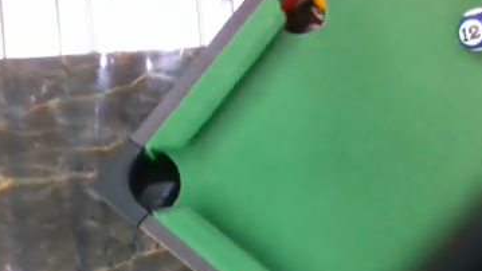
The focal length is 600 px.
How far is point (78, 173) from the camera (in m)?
0.425
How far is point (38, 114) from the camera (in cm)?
42.6
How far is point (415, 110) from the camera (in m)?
0.386
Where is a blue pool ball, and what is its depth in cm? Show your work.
Position in the image: (479, 28)
Endpoints: (479, 8), (479, 50)
Size in the image = 50 − 8 = 42 px
Real size ≈ 2.5 cm
Depth = focal length × real size ÷ size in the image = 600 × 2.5 ÷ 42 = 35.7 cm
